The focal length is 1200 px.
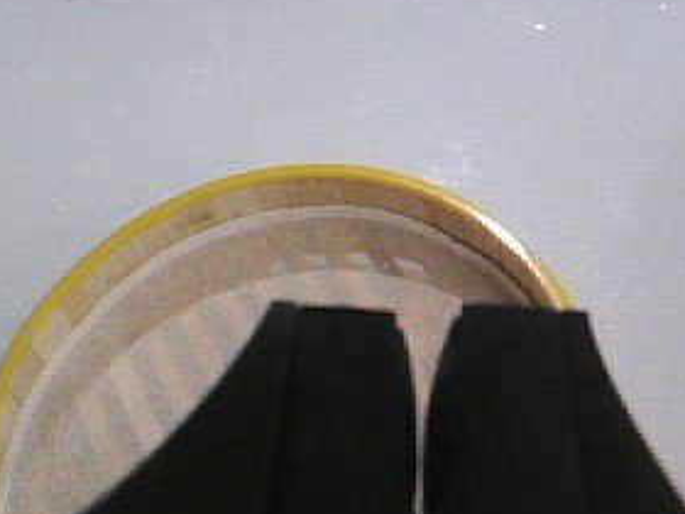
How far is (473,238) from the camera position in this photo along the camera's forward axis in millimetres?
465

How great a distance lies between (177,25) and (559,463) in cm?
55.1

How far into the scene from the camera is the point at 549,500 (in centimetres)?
8.8

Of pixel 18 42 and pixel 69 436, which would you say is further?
pixel 18 42

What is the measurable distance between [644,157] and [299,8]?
0.197 m

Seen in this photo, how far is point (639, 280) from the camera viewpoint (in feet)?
1.612

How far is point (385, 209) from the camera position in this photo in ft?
1.579

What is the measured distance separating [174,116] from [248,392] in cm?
49.7

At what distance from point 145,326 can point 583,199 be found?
19.2 cm

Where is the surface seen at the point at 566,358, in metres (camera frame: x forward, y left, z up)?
(0.107, -0.020, -0.009)

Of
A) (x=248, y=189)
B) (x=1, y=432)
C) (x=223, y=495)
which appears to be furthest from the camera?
(x=248, y=189)

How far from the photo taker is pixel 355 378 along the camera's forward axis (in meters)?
0.103

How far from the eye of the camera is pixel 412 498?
0.295ft

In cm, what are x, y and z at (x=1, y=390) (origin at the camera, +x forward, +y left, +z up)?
(45.0, 12.2, -4.7)

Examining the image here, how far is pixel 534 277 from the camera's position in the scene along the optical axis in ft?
1.449

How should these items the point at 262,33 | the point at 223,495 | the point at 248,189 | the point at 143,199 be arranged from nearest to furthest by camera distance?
the point at 223,495 → the point at 248,189 → the point at 143,199 → the point at 262,33

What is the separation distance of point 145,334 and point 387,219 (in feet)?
0.350

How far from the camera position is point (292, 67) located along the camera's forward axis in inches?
23.17

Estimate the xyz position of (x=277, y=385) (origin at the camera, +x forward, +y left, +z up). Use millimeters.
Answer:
(101, 5, -10)

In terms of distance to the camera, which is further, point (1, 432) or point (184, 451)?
point (1, 432)

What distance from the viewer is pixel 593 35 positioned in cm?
56.6

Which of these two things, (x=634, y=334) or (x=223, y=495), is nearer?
(x=223, y=495)

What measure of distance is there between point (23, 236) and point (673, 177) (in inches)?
11.57
